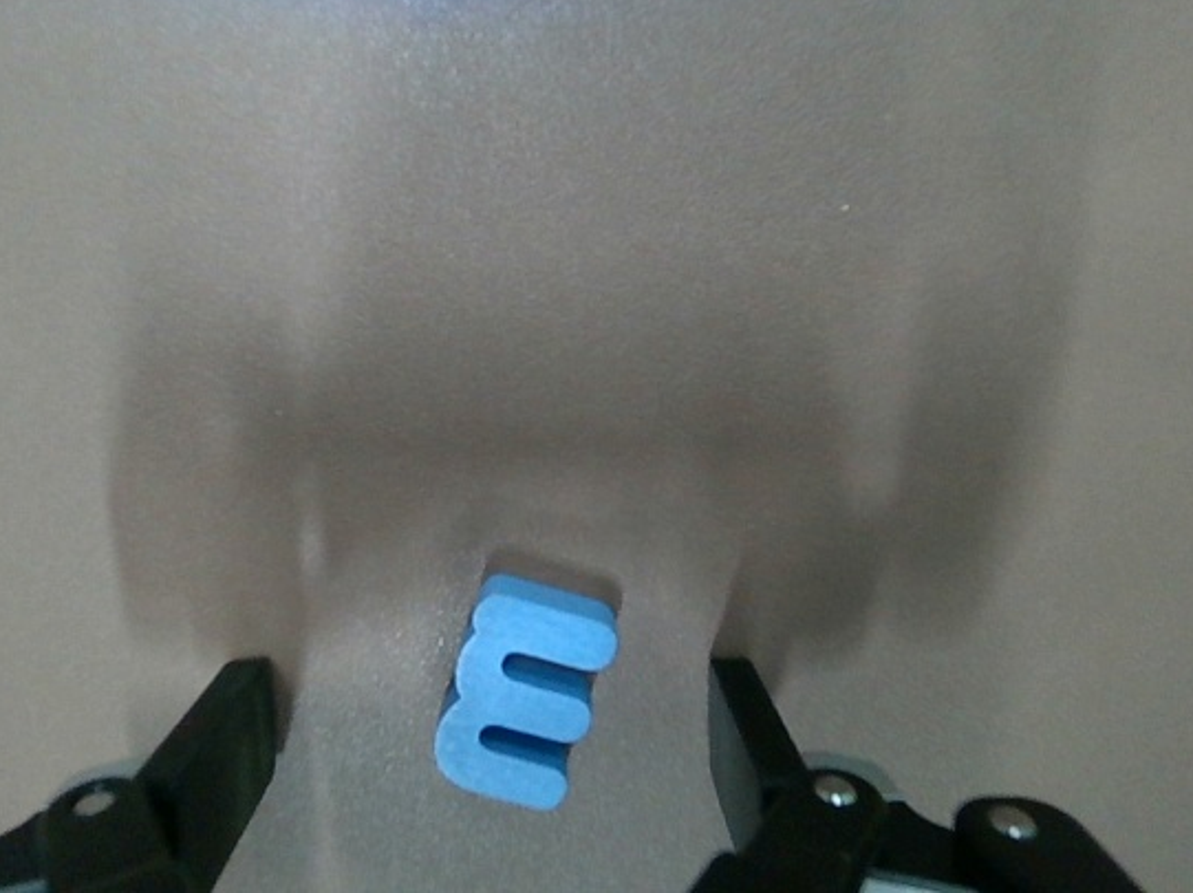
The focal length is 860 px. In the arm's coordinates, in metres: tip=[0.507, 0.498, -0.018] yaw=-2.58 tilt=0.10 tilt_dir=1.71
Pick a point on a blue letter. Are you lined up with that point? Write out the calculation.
Blue letter: pixel (525, 691)
Spot straight below the gripper: (491, 678)
Error right in the picture ≈ 0.009 m
Error up in the picture ≈ 0.012 m
Picture right, in the arm's axes = (cos(yaw), sin(yaw)) = (cos(-2.58), sin(-2.58)) = (-0.846, -0.533)
Picture up, in the arm's axes = (-sin(yaw), cos(yaw)) = (0.533, -0.846)
Move = error right * picture right + error up * picture up = 0.009 * (-0.846, -0.533) + 0.012 * (0.533, -0.846) = (-0.001, -0.015) m
New position = tip + move = (0.507, 0.498) + (-0.001, -0.015) = (0.506, 0.483) m
Distance to move = sqrt((-0.001)^2 + (-0.015)^2) = 0.015 m
Lined up (within 0.02 m)? 0.015 < 0.02, so yes
